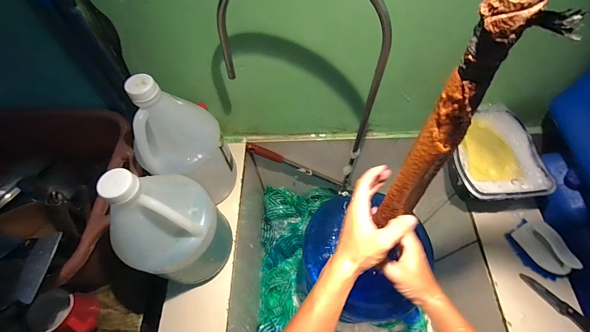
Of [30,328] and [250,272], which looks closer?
[30,328]

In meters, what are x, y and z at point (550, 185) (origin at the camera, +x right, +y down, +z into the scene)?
(0.471, 0.036, 0.532)

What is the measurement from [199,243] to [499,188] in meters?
0.541

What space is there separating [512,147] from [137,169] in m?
0.731

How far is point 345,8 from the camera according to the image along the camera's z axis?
464mm

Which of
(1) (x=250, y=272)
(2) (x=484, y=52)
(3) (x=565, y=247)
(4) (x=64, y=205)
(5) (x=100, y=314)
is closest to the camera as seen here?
(2) (x=484, y=52)

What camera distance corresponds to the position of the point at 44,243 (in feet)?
1.234

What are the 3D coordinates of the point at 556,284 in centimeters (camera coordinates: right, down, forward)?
(47.8, 21.6, 52.6)

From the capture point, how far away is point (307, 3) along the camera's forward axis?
467 mm

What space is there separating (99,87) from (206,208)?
36.8cm

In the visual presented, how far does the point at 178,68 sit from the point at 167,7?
0.113 meters

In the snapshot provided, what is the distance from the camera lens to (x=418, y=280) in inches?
16.66

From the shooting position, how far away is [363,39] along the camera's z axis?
1.602 feet

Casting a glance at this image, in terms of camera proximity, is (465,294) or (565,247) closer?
(565,247)

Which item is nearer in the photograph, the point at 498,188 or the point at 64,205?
the point at 64,205

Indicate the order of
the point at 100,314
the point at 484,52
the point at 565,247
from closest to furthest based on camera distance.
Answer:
the point at 484,52
the point at 565,247
the point at 100,314

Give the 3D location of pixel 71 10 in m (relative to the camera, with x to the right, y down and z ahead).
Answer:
(-0.324, -0.226, 0.417)

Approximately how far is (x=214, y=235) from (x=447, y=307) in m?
0.361

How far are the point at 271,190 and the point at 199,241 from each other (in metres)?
0.537

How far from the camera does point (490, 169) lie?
22.01 inches

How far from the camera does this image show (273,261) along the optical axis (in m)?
0.900

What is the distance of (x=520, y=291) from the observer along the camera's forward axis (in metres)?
0.528

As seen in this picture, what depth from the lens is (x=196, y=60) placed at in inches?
22.42
